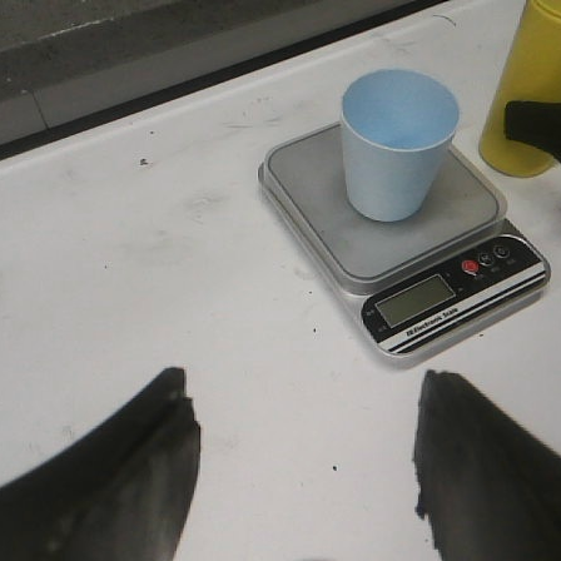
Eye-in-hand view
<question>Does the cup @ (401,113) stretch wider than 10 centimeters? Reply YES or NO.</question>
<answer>NO</answer>
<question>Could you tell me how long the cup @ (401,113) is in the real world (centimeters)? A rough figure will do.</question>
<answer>Looks like 10 centimeters.</answer>
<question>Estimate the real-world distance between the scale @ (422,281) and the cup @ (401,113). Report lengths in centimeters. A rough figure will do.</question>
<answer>That's roughly 12 centimeters.</answer>
